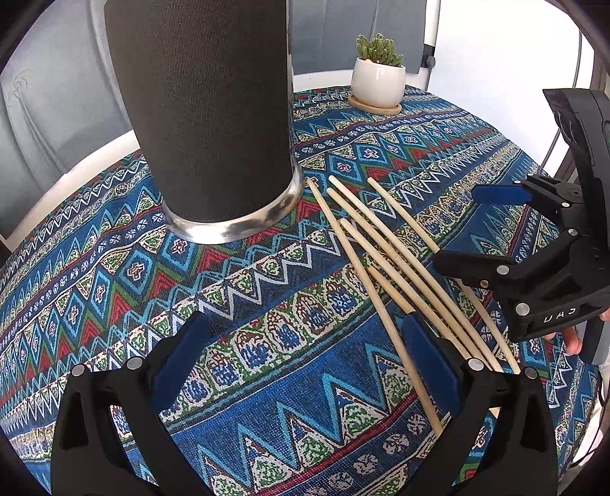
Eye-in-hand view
Query: Depth estimate for the tall black utensil holder seen at <206, 115>, please. Use a full sentence.
Result: Seen from the camera, the tall black utensil holder seen at <206, 115> lies at a depth of 8.7 cm.
Query: what is distance of the white pot seen at <378, 81> to the camera
Use a full sentence.
Result: The white pot seen at <378, 81> has a depth from the camera of 24.2 cm.
Query: What is the distance between the camera and point <417, 270>? Use a full sentence.
Result: The range from the camera to point <417, 270> is 13.1 cm.
Query: quick q: point <276, 115> under 5 cm from the cam? (Y/N)
Result: N
Query: Of point <381, 94> and point <279, 257>, which is a longer way from the camera? Use a full sentence.
Result: Looking at point <381, 94> and point <279, 257>, the one further back is point <381, 94>.
Query: Which is nearer to the camera, would you say: point <314, 449> or point <357, 301>? Use a full sentence.
Result: When point <314, 449> and point <357, 301> are compared by distance to the camera, the closer is point <314, 449>.
Query: Estimate the camera's range to point <220, 279>. Use a full sentence.
Result: The z-distance from the camera to point <220, 279> is 12.9 cm.
